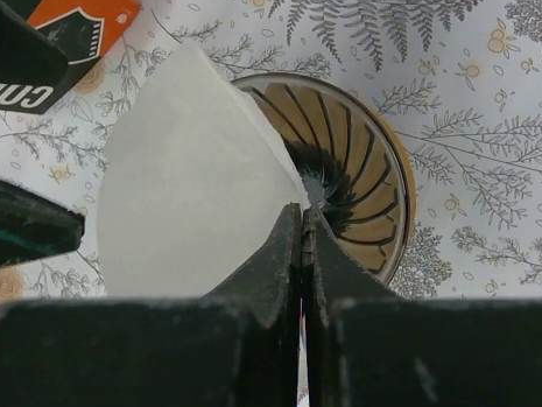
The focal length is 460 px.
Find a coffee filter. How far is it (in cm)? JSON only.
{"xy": [188, 186], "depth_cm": 15.7}
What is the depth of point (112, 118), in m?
0.383
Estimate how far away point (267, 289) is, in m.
0.082
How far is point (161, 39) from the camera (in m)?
0.375
